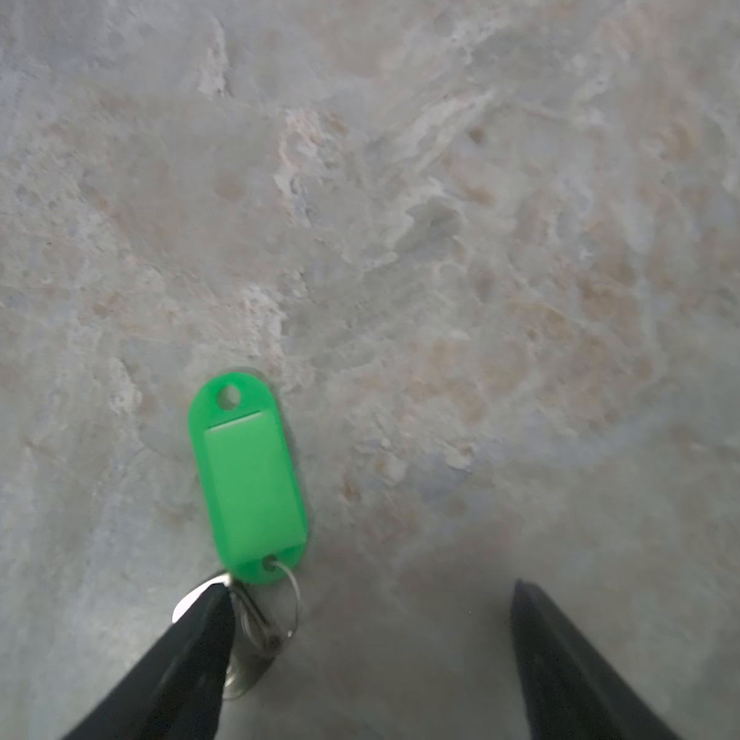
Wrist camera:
Q1. Rotating the image by a half turn, which half holds the bright green tag @ (x=250, y=481), right or left?
A1. right

Q2. Rotating the picture 90 degrees counterclockwise, which would sit farther left, the silver key @ (x=254, y=676) or the bright green tag @ (x=250, y=481)?
A2. the bright green tag

Q3. Would cropping away the left half of this picture keep the bright green tag @ (x=250, y=481) in view?
A3. no

Q4. Moving the silver key @ (x=254, y=676) which way, left or right, would make it less off-centre in the picture?
A4. right

